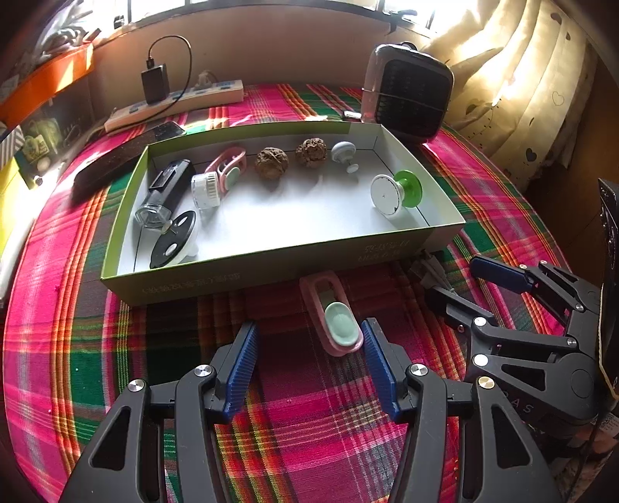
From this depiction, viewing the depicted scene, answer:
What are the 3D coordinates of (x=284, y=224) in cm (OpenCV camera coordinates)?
(-1.8, -2.7, 17.0)

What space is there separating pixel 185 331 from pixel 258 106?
0.33m

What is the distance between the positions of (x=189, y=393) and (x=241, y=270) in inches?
2.75

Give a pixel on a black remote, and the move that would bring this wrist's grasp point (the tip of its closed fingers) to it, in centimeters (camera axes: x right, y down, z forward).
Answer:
[124, 155], offset (-21.8, -16.2, 6.6)

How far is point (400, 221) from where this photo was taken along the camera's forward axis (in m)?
0.19

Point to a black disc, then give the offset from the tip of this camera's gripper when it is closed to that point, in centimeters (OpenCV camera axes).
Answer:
(173, 240), offset (-8.2, -4.8, -0.4)

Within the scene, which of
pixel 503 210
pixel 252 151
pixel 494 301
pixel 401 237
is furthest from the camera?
pixel 503 210

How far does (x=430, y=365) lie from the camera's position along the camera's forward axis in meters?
0.12

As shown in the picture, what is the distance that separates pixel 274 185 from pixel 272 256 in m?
0.10

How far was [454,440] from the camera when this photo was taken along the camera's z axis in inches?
3.80

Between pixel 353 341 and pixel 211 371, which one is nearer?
pixel 211 371

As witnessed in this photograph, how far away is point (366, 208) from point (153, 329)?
18.0 centimetres

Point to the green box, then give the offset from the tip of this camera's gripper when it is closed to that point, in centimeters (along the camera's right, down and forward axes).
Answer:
[248,279], offset (-3.4, -2.6, 0.0)

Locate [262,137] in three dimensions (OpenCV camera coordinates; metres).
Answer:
(-0.044, -0.118, 0.200)

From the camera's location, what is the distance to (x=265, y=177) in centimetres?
19.5

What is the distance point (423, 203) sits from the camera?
19.0 centimetres

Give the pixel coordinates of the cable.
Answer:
(426, 267)

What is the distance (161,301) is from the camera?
12.5 cm

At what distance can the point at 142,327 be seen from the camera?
117 millimetres

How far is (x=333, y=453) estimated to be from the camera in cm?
9.4

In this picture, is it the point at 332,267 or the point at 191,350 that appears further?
the point at 332,267

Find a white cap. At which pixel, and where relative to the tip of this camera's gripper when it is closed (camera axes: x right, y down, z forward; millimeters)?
[205, 190], offset (-73, -86, 20)

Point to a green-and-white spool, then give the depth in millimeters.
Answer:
(395, 192), 164 millimeters
